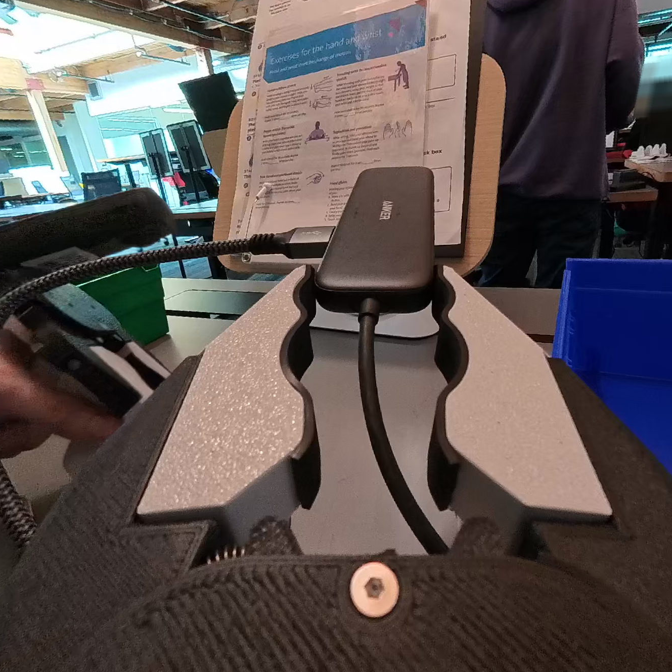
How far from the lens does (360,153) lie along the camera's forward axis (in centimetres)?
42.8

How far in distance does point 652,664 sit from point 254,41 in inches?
25.26

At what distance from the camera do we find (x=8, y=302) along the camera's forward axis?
0.206m

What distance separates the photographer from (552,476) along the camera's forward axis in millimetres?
66

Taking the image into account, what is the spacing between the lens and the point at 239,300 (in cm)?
68.1

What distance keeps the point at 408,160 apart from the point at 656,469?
1.298ft

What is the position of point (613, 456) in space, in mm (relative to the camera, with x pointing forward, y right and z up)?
(67, 48, -20)

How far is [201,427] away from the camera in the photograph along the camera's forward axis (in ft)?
0.260

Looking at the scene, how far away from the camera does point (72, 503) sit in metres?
0.069

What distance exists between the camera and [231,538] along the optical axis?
0.070 m

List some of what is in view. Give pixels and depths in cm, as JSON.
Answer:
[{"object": "dark USB hub", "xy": [383, 235], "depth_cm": 14.8}]

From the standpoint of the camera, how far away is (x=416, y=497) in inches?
10.27

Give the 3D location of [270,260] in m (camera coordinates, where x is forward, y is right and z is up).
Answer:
(0.456, -0.070, 0.087)

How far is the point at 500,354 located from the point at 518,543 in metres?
0.039

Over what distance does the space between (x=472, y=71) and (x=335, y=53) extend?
16.8 centimetres
